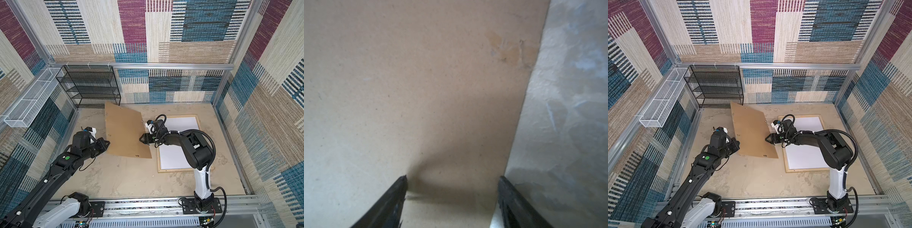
In this image, the depth of the spot at x=455, y=73 is roughly 10.3 centimeters.
The scene depth at the spot at x=315, y=10 is 10.4 centimeters.
The real-world distance between the brown backing board located at x=410, y=89 and the spot at x=442, y=174 is approximately 6.9 centimeters.
The distance between the lens and the spot at x=475, y=12 is 10.6 centimeters.
The brown backing board located at x=410, y=89 is at a depth of 10.2 centimeters.
